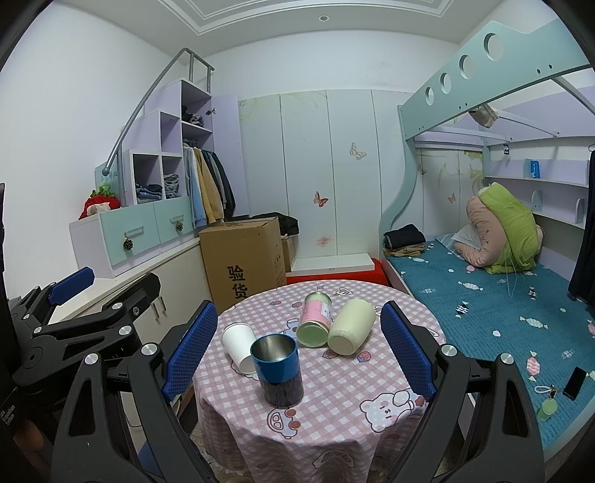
**Find the distance between the cream cup @ <350, 327> and the camera. Give it in cm.**
39.3 cm

**depth from camera for the blue metal cup
Give it in cm.**
26.8 cm

**What is the depth value of pixel <150, 360>? Give it in cm.**
6.6 cm

**Where in the image do you see a round checked table, and how far from the camera (in cm)?**
<334, 412>, 27.0 cm

**Give the pixel coordinates of a white paper cup.**
<240, 346>

